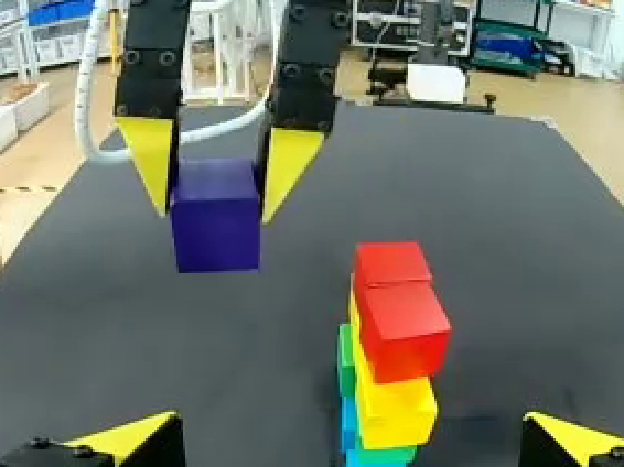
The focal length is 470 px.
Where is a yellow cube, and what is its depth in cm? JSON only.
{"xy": [395, 410], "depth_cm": 19.2}
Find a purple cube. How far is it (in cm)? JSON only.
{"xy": [214, 216], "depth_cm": 15.5}
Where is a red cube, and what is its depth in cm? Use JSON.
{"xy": [406, 329], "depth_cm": 18.7}
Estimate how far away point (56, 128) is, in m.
2.44
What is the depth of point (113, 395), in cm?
27.0
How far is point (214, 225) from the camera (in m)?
0.16
